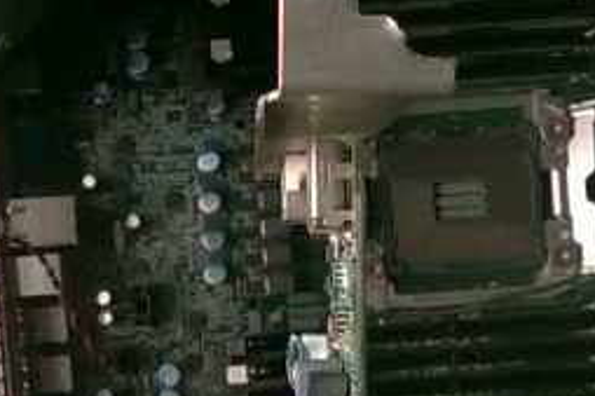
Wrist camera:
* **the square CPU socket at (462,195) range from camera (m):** 0.340
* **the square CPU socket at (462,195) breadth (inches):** 2.3
